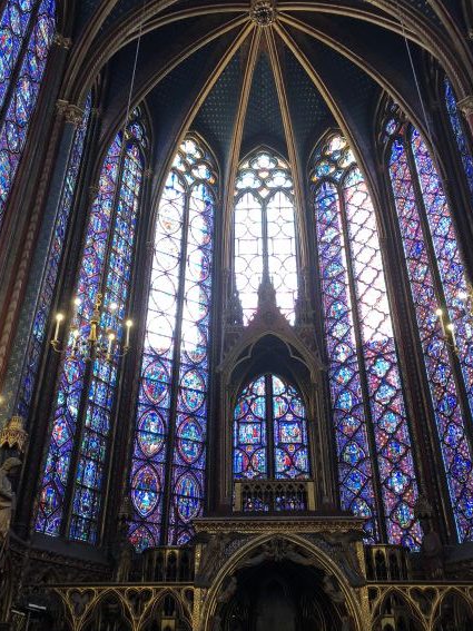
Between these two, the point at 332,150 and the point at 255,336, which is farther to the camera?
the point at 332,150

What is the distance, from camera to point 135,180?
18.4 meters

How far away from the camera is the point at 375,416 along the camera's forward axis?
1574cm

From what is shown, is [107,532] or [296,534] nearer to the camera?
[296,534]

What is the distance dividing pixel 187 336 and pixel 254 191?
5784 millimetres

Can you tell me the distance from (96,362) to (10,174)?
5.16 m

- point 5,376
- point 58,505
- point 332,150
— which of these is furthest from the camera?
point 332,150

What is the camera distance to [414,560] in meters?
13.3

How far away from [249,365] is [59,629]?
21.4 feet

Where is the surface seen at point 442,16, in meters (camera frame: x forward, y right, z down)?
(14.18, 4.59, -6.67)

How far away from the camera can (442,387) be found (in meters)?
14.6

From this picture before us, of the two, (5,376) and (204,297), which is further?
(204,297)

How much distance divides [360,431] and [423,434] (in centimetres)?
168

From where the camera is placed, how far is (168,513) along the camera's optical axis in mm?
14703

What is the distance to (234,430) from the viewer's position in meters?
15.0

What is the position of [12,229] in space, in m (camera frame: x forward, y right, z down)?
(10.90, -3.78, -1.45)

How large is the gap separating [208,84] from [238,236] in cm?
456

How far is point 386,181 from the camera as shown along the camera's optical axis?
18381 millimetres

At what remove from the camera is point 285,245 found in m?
19.3

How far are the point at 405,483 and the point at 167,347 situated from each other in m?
6.73

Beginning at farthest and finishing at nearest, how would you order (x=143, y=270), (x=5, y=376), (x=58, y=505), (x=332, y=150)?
(x=332, y=150) > (x=143, y=270) > (x=58, y=505) > (x=5, y=376)

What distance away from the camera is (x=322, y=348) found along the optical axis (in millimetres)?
17146

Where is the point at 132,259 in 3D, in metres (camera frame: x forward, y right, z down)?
(17.23, -2.77, -1.49)
